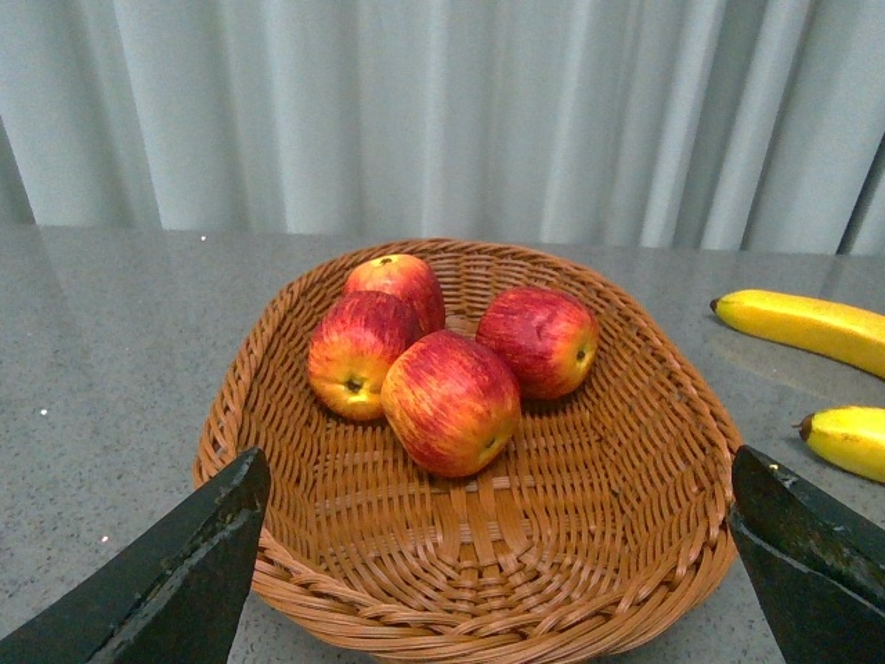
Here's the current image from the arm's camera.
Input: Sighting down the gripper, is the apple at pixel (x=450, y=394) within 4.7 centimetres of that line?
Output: No
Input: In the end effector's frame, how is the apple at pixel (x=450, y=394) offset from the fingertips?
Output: 0.5 centimetres left, then 8.2 centimetres down, then 13.4 centimetres forward
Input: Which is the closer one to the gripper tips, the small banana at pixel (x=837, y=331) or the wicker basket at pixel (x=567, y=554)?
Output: The wicker basket
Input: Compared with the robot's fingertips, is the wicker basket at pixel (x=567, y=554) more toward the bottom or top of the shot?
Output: Bottom
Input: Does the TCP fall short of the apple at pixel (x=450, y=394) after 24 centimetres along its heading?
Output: No
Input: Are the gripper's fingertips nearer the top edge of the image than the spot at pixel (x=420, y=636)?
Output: Yes
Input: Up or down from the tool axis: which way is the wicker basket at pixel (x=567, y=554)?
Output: Down
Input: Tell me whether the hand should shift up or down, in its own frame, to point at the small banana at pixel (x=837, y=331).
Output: Down
